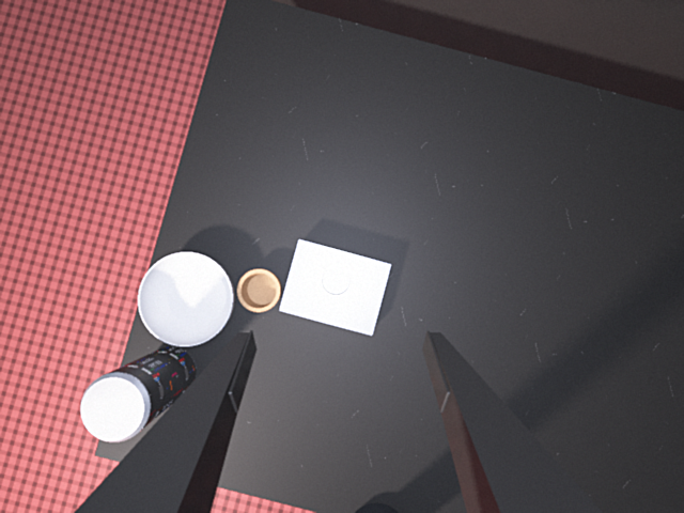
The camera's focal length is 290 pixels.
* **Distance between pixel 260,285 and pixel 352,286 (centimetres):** 13.5 centimeters
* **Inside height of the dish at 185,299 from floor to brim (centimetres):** 3.1 centimeters
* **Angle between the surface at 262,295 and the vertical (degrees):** 90 deg
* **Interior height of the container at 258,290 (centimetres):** 2.2 centimeters
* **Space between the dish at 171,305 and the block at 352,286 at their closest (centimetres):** 6.3 centimeters
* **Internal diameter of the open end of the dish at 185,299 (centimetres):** 12.3 centimeters
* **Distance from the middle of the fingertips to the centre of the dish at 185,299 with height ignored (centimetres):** 20.6 centimeters
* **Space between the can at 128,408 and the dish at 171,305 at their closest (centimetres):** 1.4 centimeters
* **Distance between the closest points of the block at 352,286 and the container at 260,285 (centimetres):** 0.5 centimeters
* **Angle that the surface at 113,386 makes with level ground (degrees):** 0 deg
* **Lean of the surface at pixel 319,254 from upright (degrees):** 90 deg
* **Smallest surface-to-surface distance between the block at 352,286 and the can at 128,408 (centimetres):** 14.7 centimeters
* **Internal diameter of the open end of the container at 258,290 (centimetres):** 4.9 centimeters
